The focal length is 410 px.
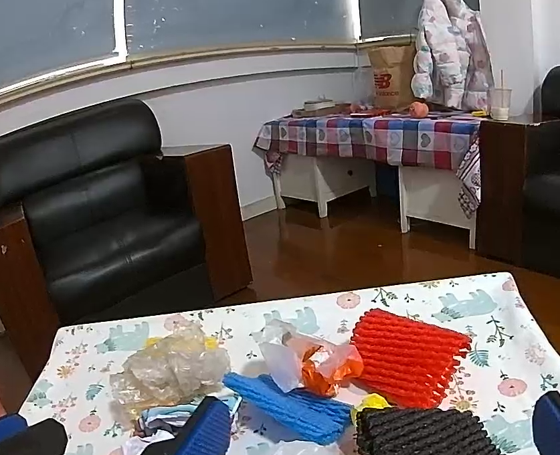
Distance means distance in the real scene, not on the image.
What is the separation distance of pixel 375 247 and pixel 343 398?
4.993 feet

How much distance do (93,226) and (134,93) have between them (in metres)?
0.69

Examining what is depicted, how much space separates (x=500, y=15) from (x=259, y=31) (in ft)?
4.22

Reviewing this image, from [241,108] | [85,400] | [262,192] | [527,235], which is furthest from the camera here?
[262,192]

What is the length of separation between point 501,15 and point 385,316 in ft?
6.49

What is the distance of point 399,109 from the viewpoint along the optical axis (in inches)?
75.88

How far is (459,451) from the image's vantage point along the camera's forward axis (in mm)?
175

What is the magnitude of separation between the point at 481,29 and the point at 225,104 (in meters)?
1.35

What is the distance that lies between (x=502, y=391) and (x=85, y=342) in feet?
1.38

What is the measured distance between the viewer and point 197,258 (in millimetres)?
1373

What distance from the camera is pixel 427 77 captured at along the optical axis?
5.632ft

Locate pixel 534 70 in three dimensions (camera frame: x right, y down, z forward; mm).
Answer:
(1142, -801, 1593)

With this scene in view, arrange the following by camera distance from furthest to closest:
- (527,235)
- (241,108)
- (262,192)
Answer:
(262,192) → (241,108) → (527,235)

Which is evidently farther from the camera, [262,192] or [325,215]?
[262,192]

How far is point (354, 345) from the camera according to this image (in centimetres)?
28.4

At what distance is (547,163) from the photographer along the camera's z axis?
132.2 cm

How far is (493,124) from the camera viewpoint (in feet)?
4.19

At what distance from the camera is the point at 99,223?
4.946 ft

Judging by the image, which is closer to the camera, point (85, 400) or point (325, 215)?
point (85, 400)

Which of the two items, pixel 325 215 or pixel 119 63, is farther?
pixel 325 215

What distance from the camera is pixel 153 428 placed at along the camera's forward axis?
252 mm

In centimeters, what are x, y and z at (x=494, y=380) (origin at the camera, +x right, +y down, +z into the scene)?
(16.0, 11.6, 26.7)

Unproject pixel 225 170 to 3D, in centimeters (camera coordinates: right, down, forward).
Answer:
(-18.8, -19.4, 138.9)
